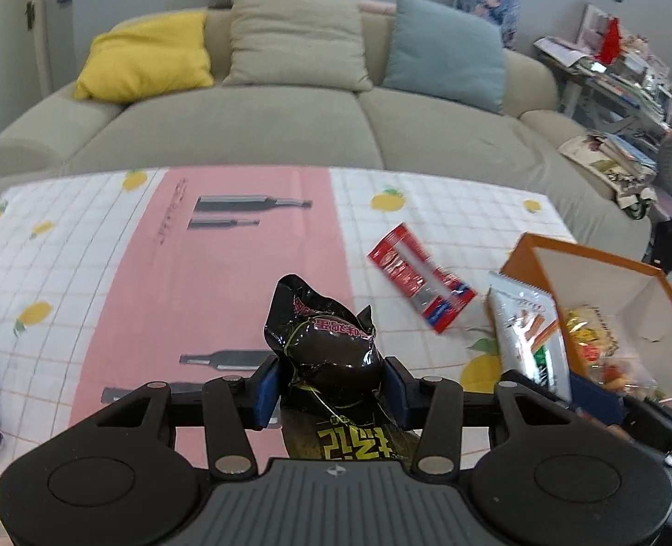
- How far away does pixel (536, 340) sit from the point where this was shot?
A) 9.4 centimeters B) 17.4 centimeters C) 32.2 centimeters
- B
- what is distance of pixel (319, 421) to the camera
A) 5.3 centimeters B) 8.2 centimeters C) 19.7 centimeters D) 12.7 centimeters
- D
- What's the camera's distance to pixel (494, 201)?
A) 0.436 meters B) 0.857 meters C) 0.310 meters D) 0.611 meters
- D
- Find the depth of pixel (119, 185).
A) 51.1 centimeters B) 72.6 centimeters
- A
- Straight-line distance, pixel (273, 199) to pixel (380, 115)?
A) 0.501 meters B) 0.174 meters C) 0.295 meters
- A
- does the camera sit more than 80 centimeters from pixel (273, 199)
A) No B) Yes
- A
